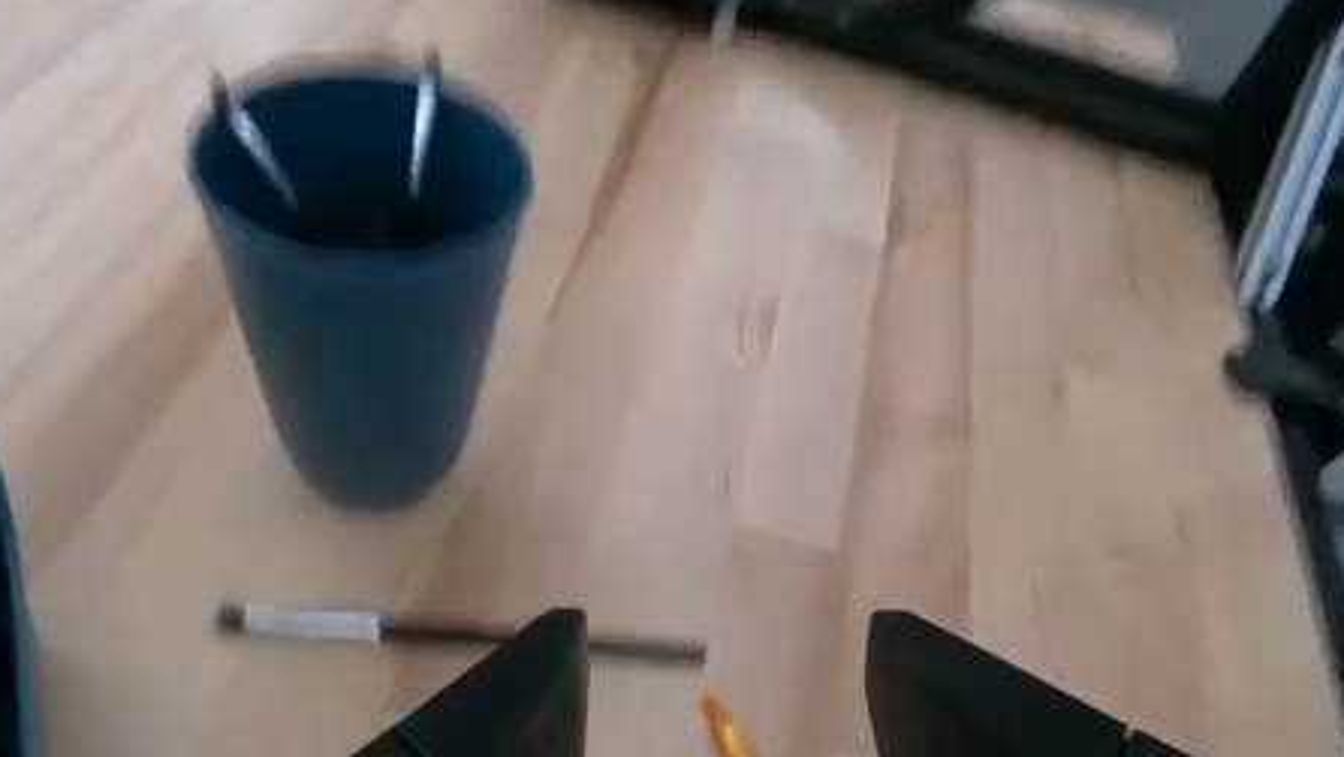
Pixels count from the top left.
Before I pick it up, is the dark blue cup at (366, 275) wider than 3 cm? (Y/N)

Y

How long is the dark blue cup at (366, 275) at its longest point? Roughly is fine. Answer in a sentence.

From one end to the other, the dark blue cup at (366, 275) is roughly 12 cm.

